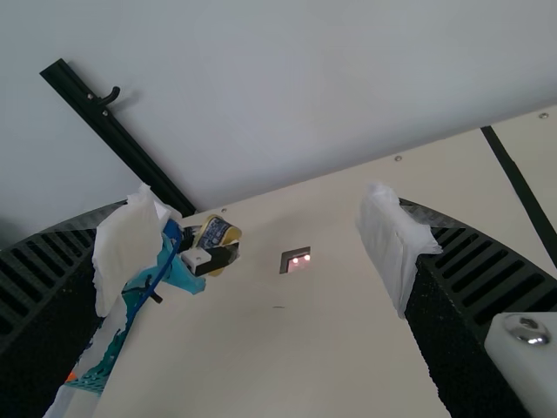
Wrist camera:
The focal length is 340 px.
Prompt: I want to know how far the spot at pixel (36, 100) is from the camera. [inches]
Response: Roughly 30.8 in.

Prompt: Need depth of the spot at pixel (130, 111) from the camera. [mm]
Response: Maybe 787 mm.

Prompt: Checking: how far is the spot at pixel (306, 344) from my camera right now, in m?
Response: Maybe 0.533 m.

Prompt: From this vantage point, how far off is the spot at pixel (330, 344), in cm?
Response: 51.6 cm or so.

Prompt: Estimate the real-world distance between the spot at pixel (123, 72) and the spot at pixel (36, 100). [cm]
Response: Roughly 24.4 cm.

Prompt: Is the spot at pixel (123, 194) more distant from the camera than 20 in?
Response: yes

